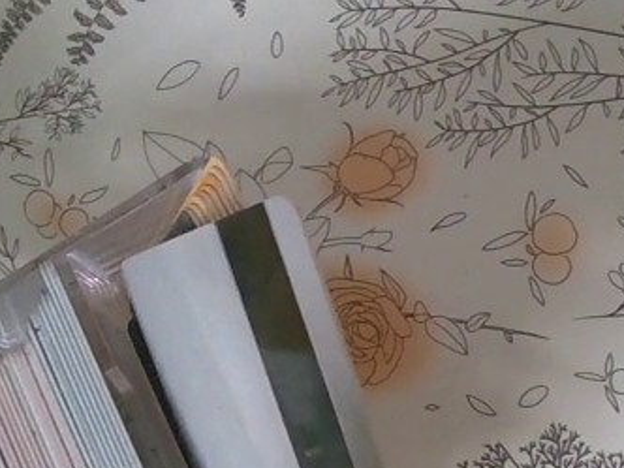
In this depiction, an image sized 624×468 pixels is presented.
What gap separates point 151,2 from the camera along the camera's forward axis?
0.638 ft

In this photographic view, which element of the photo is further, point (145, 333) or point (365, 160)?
point (365, 160)

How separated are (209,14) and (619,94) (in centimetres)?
10.2

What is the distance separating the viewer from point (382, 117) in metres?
0.18

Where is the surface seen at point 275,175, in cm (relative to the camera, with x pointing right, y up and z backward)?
(-0.9, 1.4, -18.3)

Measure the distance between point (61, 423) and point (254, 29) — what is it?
109 mm

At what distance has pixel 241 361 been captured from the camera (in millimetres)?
101

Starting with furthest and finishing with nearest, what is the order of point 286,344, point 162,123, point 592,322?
1. point 162,123
2. point 592,322
3. point 286,344

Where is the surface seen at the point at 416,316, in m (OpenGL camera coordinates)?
(0.025, -0.020, -0.172)

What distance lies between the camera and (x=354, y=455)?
96mm

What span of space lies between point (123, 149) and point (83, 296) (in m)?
0.08

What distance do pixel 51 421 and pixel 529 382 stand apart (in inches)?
3.99

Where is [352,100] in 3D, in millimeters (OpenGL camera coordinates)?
(10, 32, -179)

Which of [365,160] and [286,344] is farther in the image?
[365,160]

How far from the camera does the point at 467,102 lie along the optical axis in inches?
6.76

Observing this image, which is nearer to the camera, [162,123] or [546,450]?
[546,450]

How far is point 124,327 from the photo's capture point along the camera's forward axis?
4.75 inches

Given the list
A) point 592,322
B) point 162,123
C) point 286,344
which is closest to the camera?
point 286,344

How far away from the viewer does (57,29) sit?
20.1 cm

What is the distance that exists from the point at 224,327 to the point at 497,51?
10.5 centimetres

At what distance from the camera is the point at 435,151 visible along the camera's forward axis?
17.3cm

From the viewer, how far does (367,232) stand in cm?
17.6

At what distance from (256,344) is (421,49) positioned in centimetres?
10.2
